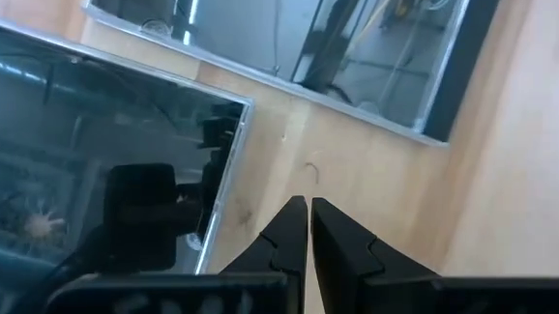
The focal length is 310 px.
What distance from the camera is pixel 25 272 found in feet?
0.38

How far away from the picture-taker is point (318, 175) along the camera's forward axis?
125 mm

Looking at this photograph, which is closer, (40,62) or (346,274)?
(346,274)

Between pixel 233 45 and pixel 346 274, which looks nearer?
pixel 346 274

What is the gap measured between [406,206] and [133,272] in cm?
11.2

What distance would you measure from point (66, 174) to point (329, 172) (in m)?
0.10

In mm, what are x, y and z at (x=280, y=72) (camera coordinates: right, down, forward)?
(1, -32, 121)

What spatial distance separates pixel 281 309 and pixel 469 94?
0.13m

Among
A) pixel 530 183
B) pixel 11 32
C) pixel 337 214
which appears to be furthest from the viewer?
pixel 530 183

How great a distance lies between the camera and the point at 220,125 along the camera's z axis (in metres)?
0.12

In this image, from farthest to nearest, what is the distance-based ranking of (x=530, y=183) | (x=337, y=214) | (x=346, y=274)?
1. (x=530, y=183)
2. (x=337, y=214)
3. (x=346, y=274)

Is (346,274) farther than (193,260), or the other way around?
(193,260)

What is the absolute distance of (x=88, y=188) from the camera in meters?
0.12

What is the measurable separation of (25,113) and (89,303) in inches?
4.27

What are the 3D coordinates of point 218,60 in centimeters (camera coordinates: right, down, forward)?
(-2.3, -3.6, 11.8)

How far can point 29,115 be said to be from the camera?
11.2 cm

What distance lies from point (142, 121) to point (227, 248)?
0.192ft

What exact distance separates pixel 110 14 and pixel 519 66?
16.5 centimetres

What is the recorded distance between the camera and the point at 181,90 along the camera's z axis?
117 mm

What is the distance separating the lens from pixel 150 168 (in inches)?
4.64

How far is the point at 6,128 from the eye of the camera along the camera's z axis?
0.11m

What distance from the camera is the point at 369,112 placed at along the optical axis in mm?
125

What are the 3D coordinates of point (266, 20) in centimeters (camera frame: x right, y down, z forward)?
(-0.5, -5.2, 11.9)
